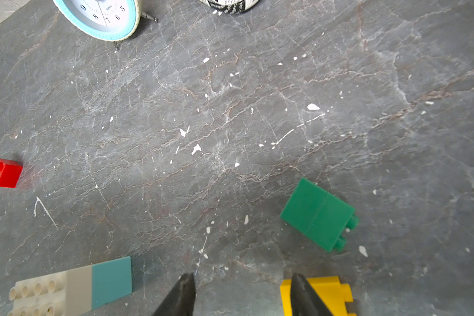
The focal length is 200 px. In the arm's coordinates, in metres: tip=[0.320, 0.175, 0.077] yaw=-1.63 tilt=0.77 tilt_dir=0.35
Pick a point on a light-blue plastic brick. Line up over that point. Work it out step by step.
Light-blue plastic brick: pixel (111, 281)
Where the gripper would land: (276, 258)
Gap right in the image ≈ -0.145 m
Gap up in the image ≈ -0.026 m
Image right, in the arm's axes = (cos(yaw), sin(yaw)) = (cos(-1.63), sin(-1.63)) = (-0.059, -0.998)
Image up, in the arm's axes = (-sin(yaw), cos(yaw)) = (0.998, -0.059)
Move = gap right · image right + gap up · image up = -0.145 · (-0.059, -0.998) + (-0.026) · (0.998, -0.059) = (-0.017, 0.146) m
New position = tip + move = (0.320, 0.175) + (-0.017, 0.146) = (0.303, 0.321) m
Distance to move = √((-0.017)² + 0.146²) = 0.147 m
Lined up before moving (within 0.02 m)? 0.147 ≥ 0.02, so no
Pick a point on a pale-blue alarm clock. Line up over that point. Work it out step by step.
Pale-blue alarm clock: pixel (100, 6)
Where the gripper would land: (276, 258)
Gap right in the image ≈ -0.177 m
Gap up in the image ≈ 0.235 m
Image right, in the arm's axes = (cos(yaw), sin(yaw)) = (cos(-1.63), sin(-1.63)) = (-0.059, -0.998)
Image up, in the arm's axes = (-sin(yaw), cos(yaw)) = (0.998, -0.059)
Move = gap right · image right + gap up · image up = -0.177 · (-0.059, -0.998) + 0.235 · (0.998, -0.059) = (0.245, 0.163) m
New position = tip + move = (0.320, 0.175) + (0.245, 0.163) = (0.565, 0.338) m
Distance to move = √(0.245² + 0.163²) = 0.294 m
Lined up before moving (within 0.02 m)? 0.294 ≥ 0.02, so no
